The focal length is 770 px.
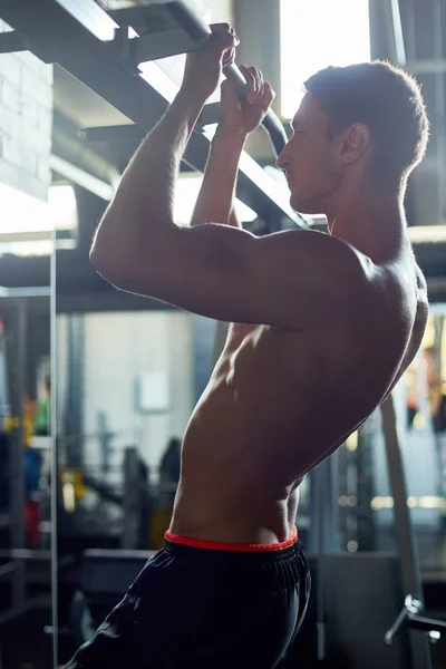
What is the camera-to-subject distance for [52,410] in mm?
2418

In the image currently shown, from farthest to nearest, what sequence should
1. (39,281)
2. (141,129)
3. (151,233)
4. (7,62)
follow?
(39,281)
(7,62)
(141,129)
(151,233)

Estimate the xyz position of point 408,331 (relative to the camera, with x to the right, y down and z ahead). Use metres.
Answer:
(0.29, 0.00, 1.20)

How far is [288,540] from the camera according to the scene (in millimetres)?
1243

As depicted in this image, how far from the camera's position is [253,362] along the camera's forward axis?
1170 mm

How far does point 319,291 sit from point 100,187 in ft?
8.39

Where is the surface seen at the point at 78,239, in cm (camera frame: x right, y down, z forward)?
(-71, -47, 379)

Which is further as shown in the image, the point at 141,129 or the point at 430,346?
the point at 430,346

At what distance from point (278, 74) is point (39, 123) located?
81 cm

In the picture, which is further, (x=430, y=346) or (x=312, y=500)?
(x=430, y=346)

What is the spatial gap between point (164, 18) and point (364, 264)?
50 centimetres

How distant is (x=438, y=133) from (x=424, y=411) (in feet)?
8.02

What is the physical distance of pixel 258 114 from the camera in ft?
4.75

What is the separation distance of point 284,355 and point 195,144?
731 millimetres

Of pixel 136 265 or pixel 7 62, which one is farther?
pixel 7 62

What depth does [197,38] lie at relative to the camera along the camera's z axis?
1.14 meters

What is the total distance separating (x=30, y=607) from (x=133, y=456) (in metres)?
1.12

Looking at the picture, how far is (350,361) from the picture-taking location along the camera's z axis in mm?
1127

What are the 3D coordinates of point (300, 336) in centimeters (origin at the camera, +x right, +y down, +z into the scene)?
(11, 0, 111)

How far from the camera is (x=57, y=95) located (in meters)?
2.69

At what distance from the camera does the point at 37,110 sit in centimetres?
256

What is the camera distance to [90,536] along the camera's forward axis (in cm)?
609

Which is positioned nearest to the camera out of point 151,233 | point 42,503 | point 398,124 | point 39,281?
point 151,233
